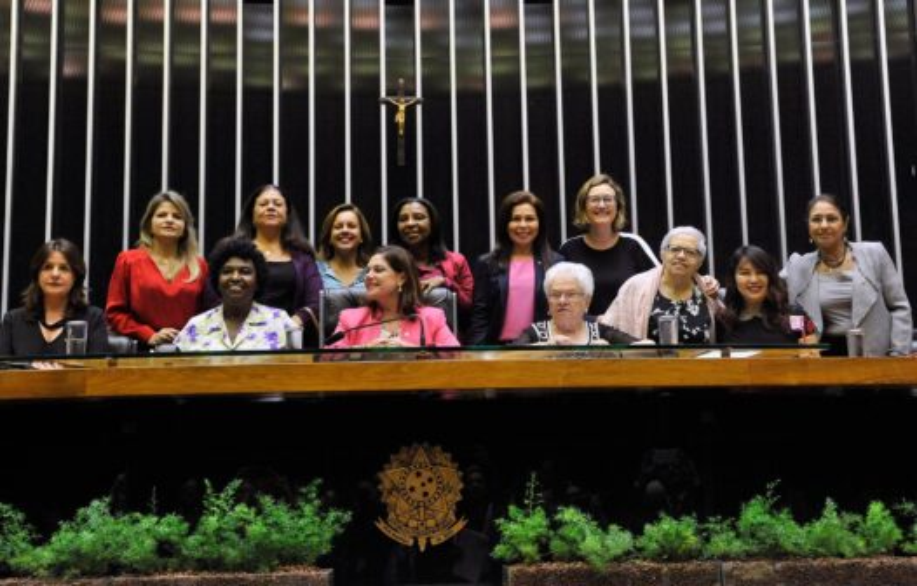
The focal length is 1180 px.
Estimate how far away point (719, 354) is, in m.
2.830
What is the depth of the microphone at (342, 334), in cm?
359.0
